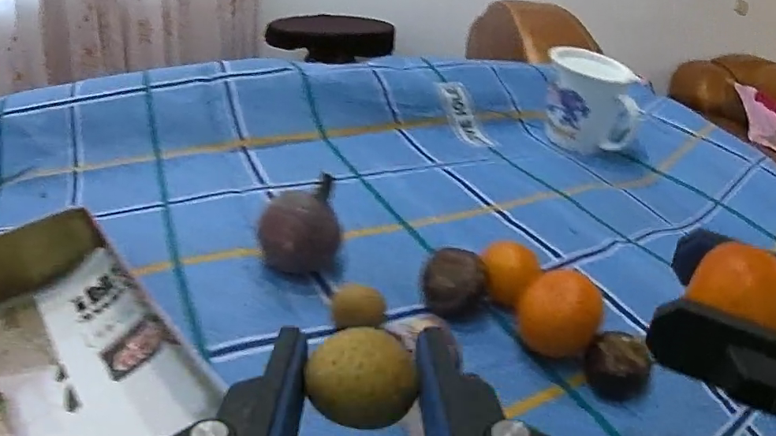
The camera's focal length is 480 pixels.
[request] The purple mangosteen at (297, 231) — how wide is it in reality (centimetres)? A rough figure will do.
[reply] Roughly 5 centimetres.
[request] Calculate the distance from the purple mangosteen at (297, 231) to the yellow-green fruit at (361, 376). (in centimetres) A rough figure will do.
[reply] Roughly 16 centimetres.
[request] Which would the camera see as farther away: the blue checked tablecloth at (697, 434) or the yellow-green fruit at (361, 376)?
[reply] The blue checked tablecloth.
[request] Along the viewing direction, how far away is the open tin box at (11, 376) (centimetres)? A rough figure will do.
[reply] Roughly 19 centimetres.
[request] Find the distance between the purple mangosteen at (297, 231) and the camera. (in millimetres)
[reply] Roughly 261 millimetres.
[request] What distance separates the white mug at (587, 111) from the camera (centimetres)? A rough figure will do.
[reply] Roughly 45 centimetres.
